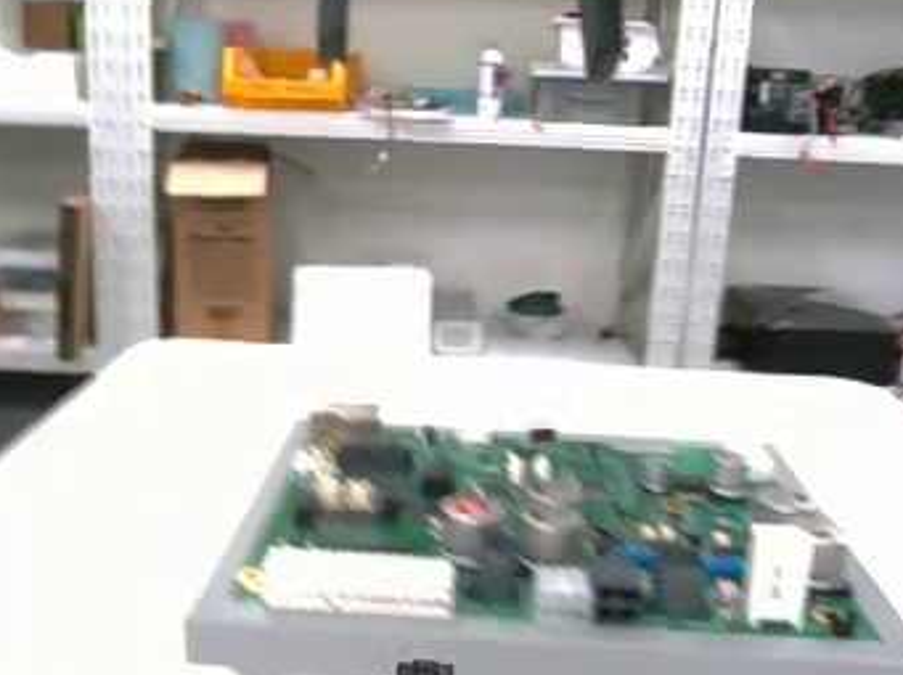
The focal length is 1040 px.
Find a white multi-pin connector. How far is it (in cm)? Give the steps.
Pixel: (284, 575)
Edge pixels: (262, 577), (453, 586)
Apparent span = sqrt((453 - 262)^2 + (586 - 577)^2) = 191 px
Physical span: about 5.5 cm
Depth = focal length * physical span / apparent span = 1040 * 5.5 / 191 = 29.9 cm
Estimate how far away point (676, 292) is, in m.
2.675
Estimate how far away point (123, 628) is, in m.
0.550
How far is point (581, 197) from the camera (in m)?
2.911
